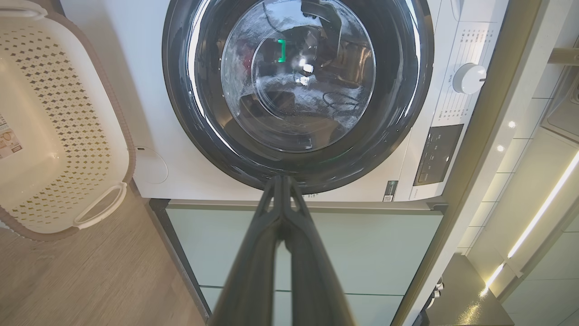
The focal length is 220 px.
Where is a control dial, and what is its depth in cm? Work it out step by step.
Location: (469, 78)
Opposite edges: (464, 93), (473, 63)
Span in pixels = √((473 − 464)² + (93 − 63)²) = 31 px
True span ≈ 5.5 cm
Depth = focal length × true span / span in pixels = 220 × 5.5 / 31 = 39.0 cm
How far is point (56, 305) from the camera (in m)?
0.411
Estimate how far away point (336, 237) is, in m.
0.642
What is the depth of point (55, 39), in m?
0.314
